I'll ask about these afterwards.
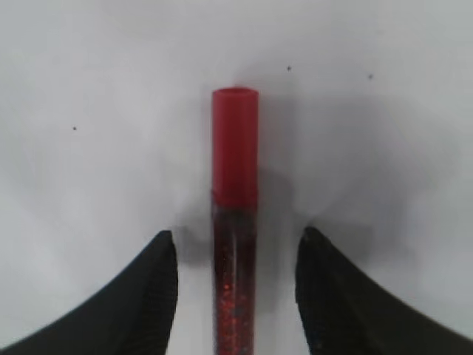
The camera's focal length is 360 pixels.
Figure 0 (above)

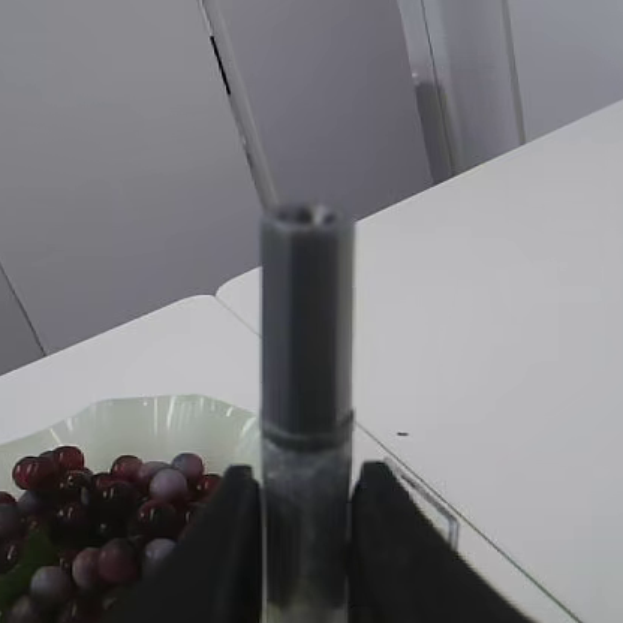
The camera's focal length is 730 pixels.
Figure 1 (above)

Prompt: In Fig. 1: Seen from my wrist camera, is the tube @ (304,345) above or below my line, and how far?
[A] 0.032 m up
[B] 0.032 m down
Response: A

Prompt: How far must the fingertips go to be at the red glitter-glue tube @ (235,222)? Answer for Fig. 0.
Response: 0.019 m

